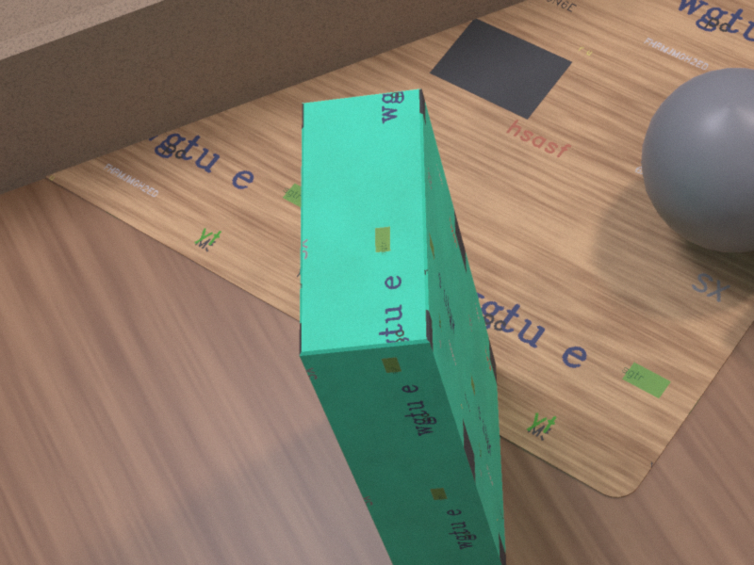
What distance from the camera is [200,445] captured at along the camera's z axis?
0.70 meters

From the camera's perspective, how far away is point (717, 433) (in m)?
0.66

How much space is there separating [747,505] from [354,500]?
139 millimetres

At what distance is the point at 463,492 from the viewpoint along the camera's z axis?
1.923ft

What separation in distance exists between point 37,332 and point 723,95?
28.1cm

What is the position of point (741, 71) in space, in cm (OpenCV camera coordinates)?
(12.9, -7.5, 66.8)

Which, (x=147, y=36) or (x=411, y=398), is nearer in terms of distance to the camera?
(x=411, y=398)

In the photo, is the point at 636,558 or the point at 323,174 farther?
the point at 636,558

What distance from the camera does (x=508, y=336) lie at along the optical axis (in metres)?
0.70

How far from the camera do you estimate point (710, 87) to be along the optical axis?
2.170ft

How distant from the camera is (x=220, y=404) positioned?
707 millimetres

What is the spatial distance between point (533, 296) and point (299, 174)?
0.11m

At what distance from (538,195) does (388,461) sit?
0.633ft

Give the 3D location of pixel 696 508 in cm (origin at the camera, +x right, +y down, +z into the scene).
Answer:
(11.1, 7.8, 65.0)

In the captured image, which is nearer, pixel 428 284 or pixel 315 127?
pixel 428 284

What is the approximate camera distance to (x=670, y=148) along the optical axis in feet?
2.17

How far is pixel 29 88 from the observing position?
73.3cm
